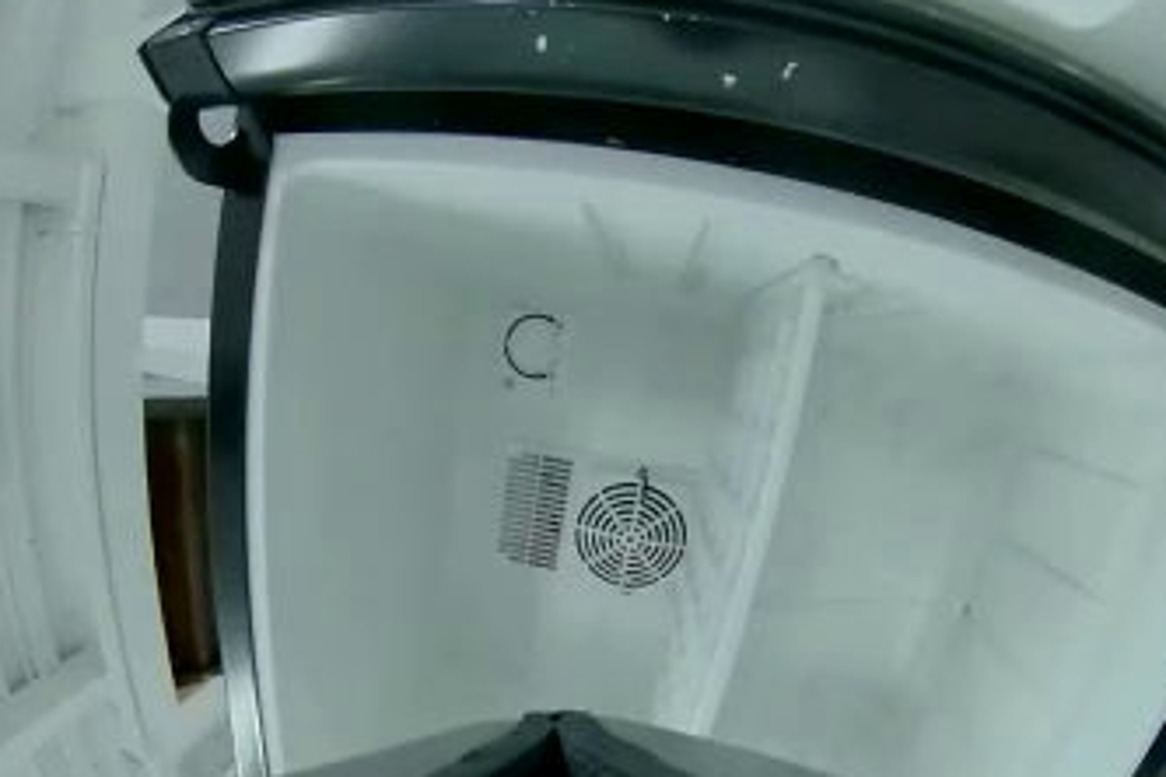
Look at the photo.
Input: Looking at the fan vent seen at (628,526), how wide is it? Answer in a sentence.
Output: I'd say 0.080 m.
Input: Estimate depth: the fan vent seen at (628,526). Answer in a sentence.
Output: It's roughly 0.368 m from the lens.
